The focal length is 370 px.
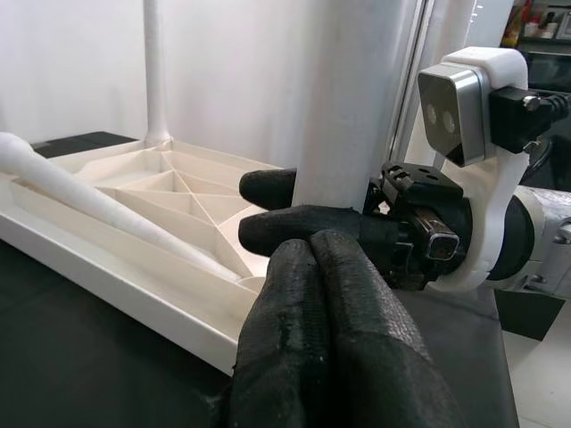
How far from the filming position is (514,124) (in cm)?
13.4

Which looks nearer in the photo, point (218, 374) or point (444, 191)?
point (444, 191)

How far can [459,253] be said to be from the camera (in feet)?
0.55

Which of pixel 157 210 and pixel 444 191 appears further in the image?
pixel 157 210

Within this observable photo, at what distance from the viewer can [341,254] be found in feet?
0.25

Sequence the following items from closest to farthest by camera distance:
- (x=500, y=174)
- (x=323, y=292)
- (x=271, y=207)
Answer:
(x=323, y=292) → (x=500, y=174) → (x=271, y=207)

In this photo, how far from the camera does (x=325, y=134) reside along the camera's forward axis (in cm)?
15.6

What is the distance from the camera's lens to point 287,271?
0.07 m

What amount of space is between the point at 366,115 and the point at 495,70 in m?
0.05

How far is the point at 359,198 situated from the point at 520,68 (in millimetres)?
81

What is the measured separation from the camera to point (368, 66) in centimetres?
14.0

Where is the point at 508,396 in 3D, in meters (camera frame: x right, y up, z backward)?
(0.156, -0.128, -0.258)

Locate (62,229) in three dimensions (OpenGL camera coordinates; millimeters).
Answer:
(-211, -13, -340)

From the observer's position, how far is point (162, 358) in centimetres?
25.1

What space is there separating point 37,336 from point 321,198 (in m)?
0.24

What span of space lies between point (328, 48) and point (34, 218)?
1.126 feet

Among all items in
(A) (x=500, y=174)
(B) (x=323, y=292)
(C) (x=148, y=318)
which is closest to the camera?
(B) (x=323, y=292)

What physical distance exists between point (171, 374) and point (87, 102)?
667 millimetres

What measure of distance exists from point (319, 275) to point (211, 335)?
0.594 feet

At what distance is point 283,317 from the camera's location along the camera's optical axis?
63 millimetres

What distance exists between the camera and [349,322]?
60 mm

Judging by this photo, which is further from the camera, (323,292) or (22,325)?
(22,325)

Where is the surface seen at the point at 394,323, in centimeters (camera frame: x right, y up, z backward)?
(1.8, -1.8, -6.0)
